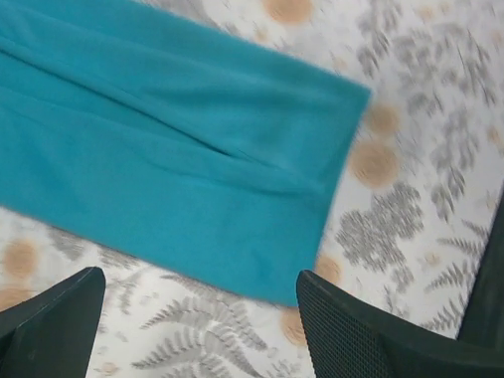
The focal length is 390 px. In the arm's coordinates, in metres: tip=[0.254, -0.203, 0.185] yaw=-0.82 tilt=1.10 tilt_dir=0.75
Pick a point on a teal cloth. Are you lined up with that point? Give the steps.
Teal cloth: at (170, 141)
Going straight down, the gripper lands at: (199, 298)
Error right in the picture ≈ -0.025 m
Error up in the picture ≈ 0.130 m
Picture right, in the arm's axes = (cos(yaw), sin(yaw)) = (cos(-0.82), sin(-0.82)) = (0.682, -0.731)
Picture up, in the arm's axes = (-sin(yaw), cos(yaw)) = (0.731, 0.682)
Move = error right * picture right + error up * picture up = -0.025 * (0.682, -0.731) + 0.130 * (0.731, 0.682) = (0.078, 0.107) m
Goal = tip + move = (0.254, -0.203) + (0.078, 0.107) = (0.332, -0.096) m
Length of the move = sqrt(0.078^2 + 0.107^2) = 0.132 m
Lined up (within 0.02 m)? 0.132 >= 0.02, so no
